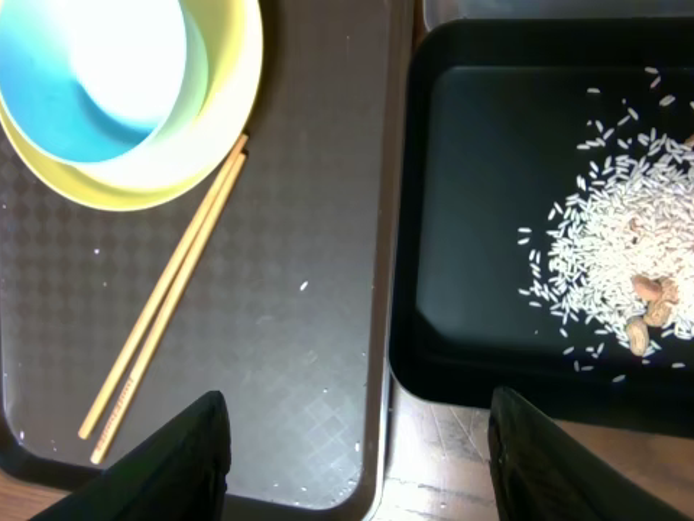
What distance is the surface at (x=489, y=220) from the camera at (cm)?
25.9 cm
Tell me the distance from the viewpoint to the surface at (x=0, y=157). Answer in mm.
322 mm
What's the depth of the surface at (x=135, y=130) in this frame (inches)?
11.6 in
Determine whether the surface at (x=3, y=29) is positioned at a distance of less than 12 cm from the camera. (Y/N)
N
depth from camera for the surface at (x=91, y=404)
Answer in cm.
33.0 cm
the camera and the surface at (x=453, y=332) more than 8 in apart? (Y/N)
Y
